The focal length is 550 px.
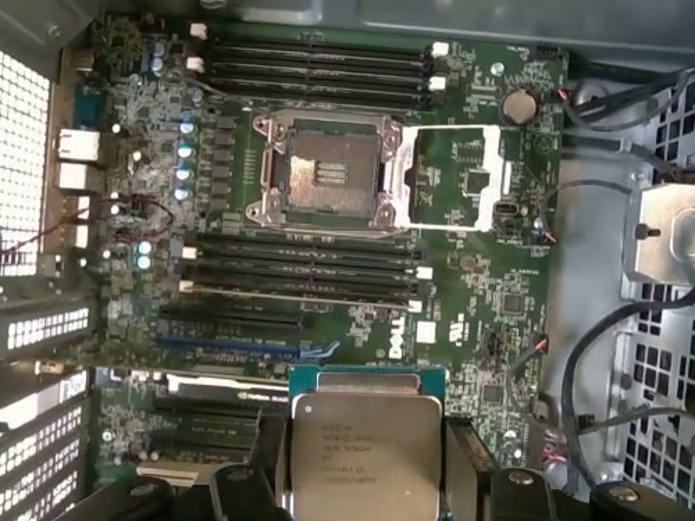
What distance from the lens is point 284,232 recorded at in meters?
0.347

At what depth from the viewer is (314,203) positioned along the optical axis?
0.346 meters

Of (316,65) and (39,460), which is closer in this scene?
(39,460)

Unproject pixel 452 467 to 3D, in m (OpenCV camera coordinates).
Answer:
(0.027, 0.054, 0.143)

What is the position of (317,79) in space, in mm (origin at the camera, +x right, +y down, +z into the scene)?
(-19, -113, 344)

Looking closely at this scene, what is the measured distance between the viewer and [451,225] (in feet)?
1.151

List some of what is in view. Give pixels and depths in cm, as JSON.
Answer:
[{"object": "green motherboard", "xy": [489, 306], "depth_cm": 35.4}]

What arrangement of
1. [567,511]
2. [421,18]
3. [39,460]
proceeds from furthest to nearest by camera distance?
[421,18]
[39,460]
[567,511]

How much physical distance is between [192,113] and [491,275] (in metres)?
0.216

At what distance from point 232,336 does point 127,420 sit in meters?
0.088

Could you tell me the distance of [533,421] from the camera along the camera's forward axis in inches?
13.64

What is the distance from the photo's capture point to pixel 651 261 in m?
0.272

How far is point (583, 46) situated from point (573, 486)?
27.7cm

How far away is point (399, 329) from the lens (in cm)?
35.1

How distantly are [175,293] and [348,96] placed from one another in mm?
165

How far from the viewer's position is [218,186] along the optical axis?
1.117 ft

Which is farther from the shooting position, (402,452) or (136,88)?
(136,88)

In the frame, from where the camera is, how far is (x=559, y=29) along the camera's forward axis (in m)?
0.332
